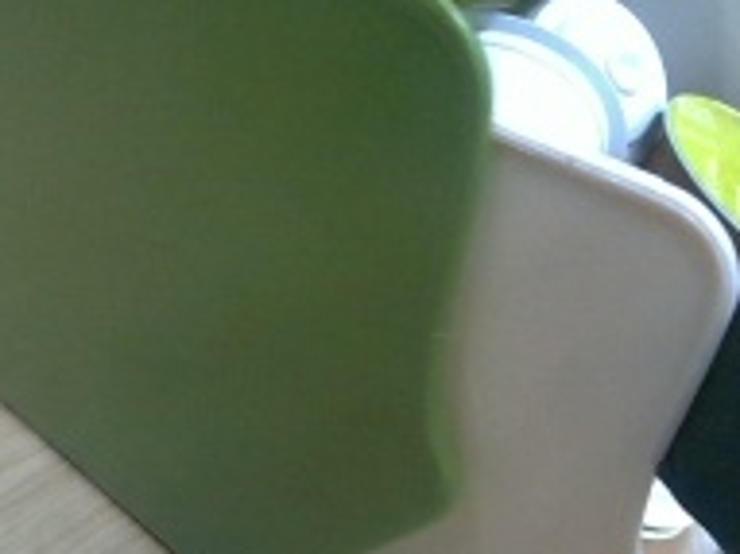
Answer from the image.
Can you tell me whether the spot at pixel (668, 288) or the green box located at (153, 195) is closer to the camera? -> The spot at pixel (668, 288).
From where this photo was taken, how far away is the drawer located at (579, 389)? Use cm. -> Around 9.3 cm.
What is the distance between the camera and the spot at pixel (424, 75)? Use cm. -> Around 9.2 cm.
camera to the spot at pixel (532, 482) longer than camera to the spot at pixel (738, 218)? Yes or no? -> No.
What's the depth of the spot at pixel (218, 44) in this frame? Use cm. -> Around 10.5 cm.
